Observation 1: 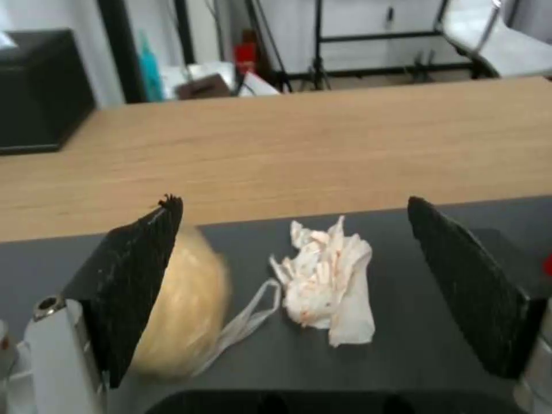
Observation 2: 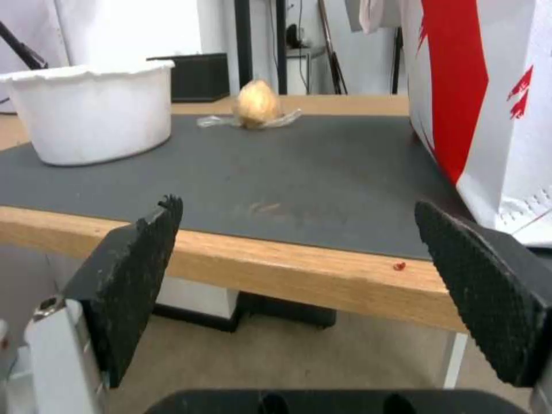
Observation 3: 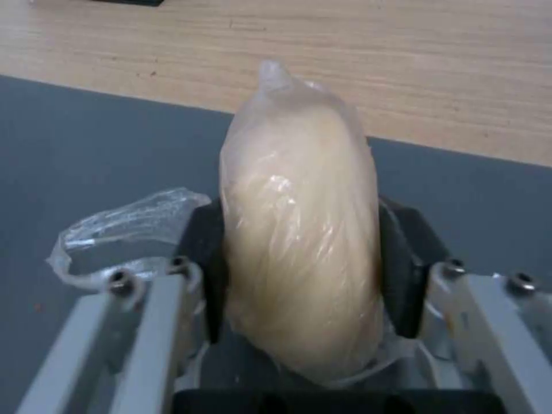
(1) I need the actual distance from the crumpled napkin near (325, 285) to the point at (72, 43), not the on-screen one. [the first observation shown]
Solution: 469 mm
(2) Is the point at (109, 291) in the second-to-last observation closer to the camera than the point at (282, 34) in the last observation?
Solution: yes
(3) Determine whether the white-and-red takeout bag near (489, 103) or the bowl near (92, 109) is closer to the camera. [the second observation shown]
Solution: the white-and-red takeout bag
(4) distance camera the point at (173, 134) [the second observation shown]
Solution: 504 mm
